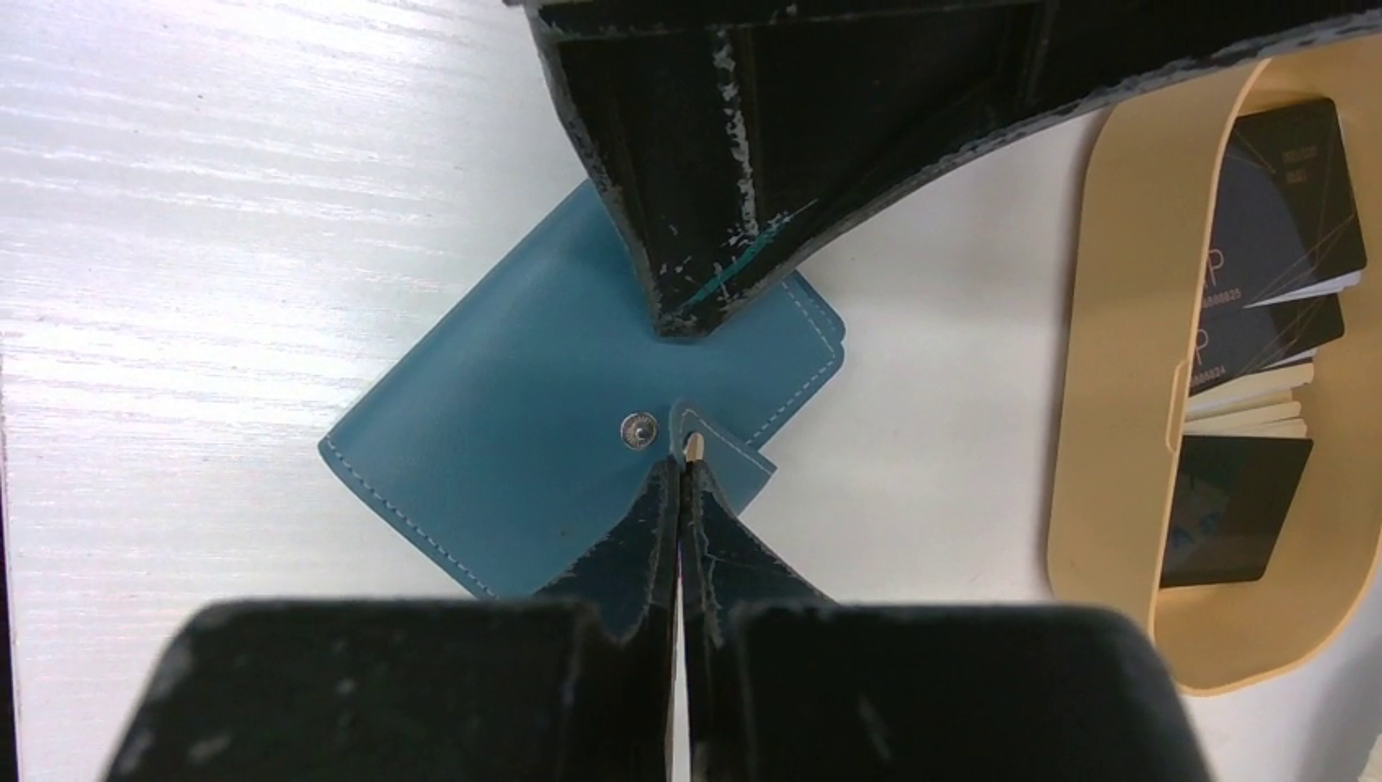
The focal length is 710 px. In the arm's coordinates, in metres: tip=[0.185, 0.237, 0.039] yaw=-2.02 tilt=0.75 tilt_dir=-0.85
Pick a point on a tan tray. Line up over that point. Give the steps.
Tan tray: pixel (1236, 634)
Spot straight below the gripper: (659, 453)
Offset right in the image ≈ 0.198 m
Offset up in the image ≈ -0.081 m
Image right, in the arm's axes = (cos(yaw), sin(yaw)) = (cos(-2.02), sin(-2.02)) = (-0.434, -0.901)
Image up, in the arm's axes = (-sin(yaw), cos(yaw)) = (0.901, -0.434)
Move = offset right × image right + offset up × image up = 0.198 × (-0.434, -0.901) + (-0.081) × (0.901, -0.434) = (-0.159, -0.143) m
Target = tip + move = (0.185, 0.237) + (-0.159, -0.143) = (0.026, 0.094) m
Length of the move = √((-0.159)² + (-0.143)²) = 0.214 m
Lined up to begin with (within 0.02 m)? 0.214 ≥ 0.02, so no
